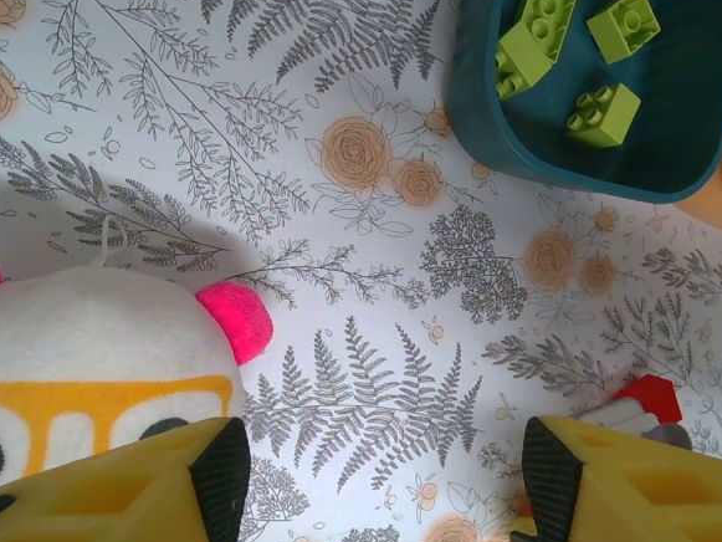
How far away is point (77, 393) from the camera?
16.3 cm

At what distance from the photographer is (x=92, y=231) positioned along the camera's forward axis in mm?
234

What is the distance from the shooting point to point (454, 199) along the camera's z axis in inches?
11.44

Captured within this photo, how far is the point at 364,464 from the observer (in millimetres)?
286

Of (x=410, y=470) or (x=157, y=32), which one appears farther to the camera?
(x=410, y=470)

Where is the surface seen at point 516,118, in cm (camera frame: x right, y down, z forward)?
(9.6, -9.4, 29.4)

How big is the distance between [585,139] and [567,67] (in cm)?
5.0

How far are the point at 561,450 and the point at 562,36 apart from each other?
0.903ft

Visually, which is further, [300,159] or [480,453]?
[480,453]

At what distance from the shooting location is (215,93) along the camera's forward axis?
9.68 inches

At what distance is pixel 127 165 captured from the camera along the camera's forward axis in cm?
23.6

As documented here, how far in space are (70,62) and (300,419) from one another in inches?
8.32

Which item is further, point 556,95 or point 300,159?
point 556,95

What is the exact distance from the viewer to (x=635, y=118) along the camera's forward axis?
315mm

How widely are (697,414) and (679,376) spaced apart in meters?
0.040

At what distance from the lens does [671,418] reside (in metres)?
0.318

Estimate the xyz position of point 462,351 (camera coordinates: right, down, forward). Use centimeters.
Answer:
(6.4, 5.0, 30.0)

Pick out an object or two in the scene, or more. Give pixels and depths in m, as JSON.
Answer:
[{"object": "doll", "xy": [88, 348], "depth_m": 0.166}]
